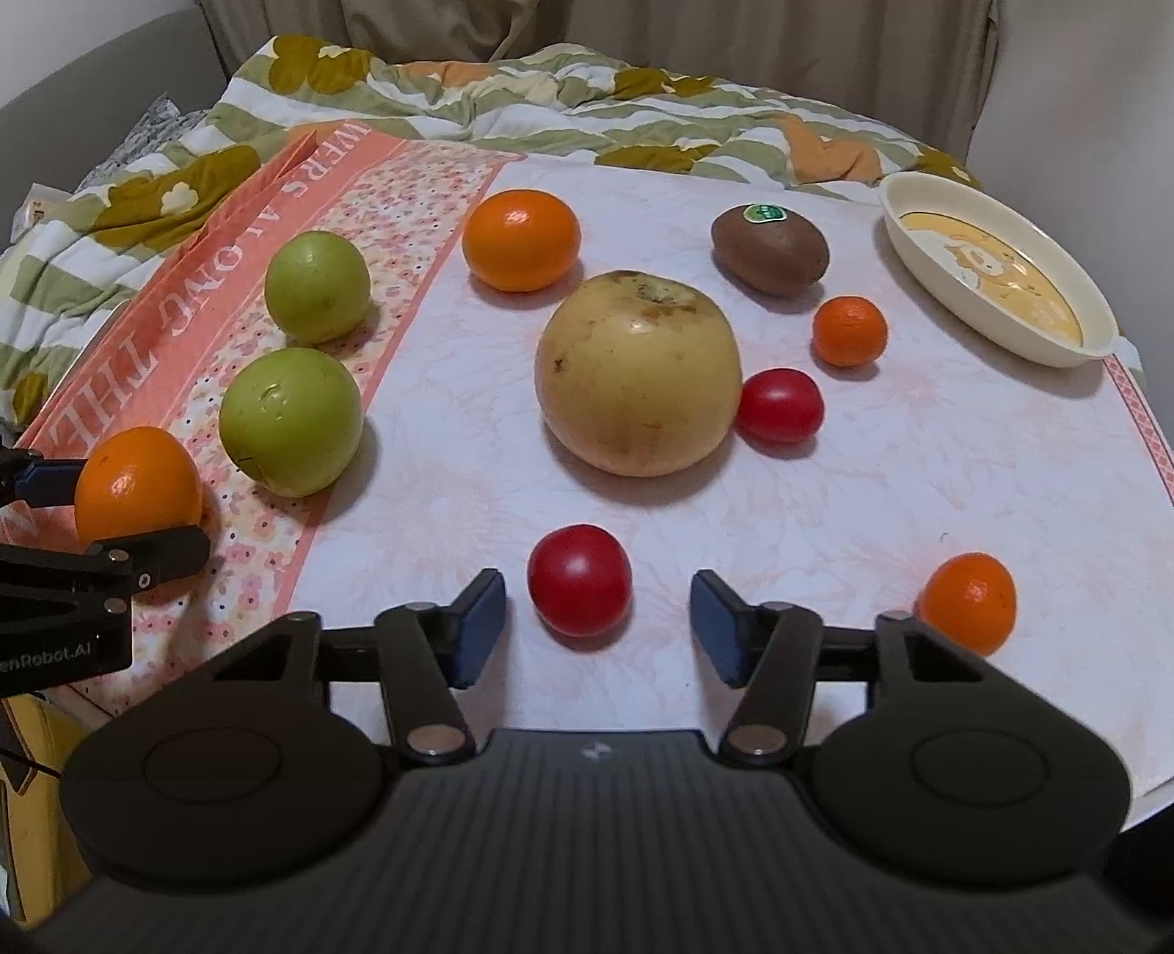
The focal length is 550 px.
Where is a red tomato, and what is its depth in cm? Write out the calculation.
Pixel: (577, 574)
Opposite edges: (579, 525), (579, 637)
Size in pixels = 637 - 525 = 112 px
Physical size ~ 3.3 cm
Distance from the camera = focal length * physical size / size in pixels = 550 * 3.3 / 112 = 16.2 cm
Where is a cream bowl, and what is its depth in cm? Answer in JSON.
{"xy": [907, 194], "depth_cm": 31.7}
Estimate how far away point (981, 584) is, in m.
0.141
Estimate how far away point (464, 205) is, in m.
0.313
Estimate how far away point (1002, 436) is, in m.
0.216
